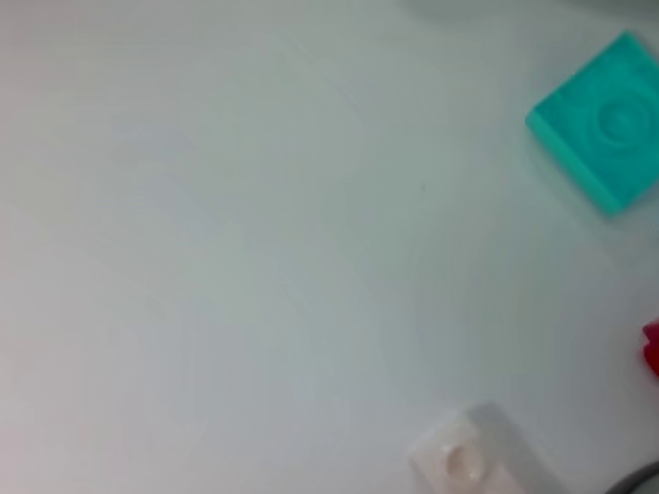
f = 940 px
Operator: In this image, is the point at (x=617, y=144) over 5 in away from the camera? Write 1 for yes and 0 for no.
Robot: 1
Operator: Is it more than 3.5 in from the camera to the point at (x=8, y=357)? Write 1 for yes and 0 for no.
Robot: 1
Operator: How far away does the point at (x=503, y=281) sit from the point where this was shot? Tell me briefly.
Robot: 9 in from the camera.
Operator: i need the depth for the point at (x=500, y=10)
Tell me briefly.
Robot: About 9 in.
